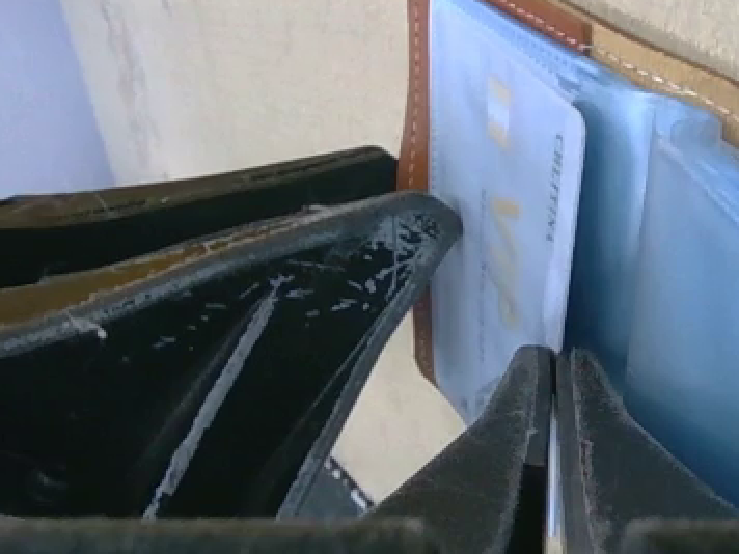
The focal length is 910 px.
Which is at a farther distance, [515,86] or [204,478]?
[204,478]

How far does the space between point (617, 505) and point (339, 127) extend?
0.179 meters

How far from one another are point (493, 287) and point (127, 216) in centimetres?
7.1

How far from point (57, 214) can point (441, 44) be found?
0.261 ft

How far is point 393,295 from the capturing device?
0.171m

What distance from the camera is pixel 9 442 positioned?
15.4 cm

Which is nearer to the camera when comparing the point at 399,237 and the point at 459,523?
the point at 459,523

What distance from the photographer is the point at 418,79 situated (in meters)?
0.172

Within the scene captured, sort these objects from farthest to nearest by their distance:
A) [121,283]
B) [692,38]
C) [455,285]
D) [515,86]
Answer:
1. [455,285]
2. [121,283]
3. [515,86]
4. [692,38]

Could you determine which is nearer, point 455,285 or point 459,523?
point 459,523

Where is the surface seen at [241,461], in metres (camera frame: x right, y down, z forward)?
(-0.021, 0.033, 0.169)

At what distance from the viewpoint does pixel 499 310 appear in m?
0.161

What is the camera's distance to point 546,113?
125 millimetres

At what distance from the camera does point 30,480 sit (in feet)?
0.511

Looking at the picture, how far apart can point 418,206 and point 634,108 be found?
0.061m

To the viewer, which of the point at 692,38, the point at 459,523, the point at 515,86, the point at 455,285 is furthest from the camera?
the point at 455,285

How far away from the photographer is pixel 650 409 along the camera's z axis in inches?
4.89

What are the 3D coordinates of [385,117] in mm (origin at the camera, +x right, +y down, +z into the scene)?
(5, -37, 214)

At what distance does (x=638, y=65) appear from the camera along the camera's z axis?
0.382ft

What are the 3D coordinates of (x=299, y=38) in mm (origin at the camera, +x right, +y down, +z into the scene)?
(-17, -65, 253)

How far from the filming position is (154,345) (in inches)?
6.16

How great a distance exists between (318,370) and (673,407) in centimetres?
7.1

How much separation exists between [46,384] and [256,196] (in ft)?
0.180
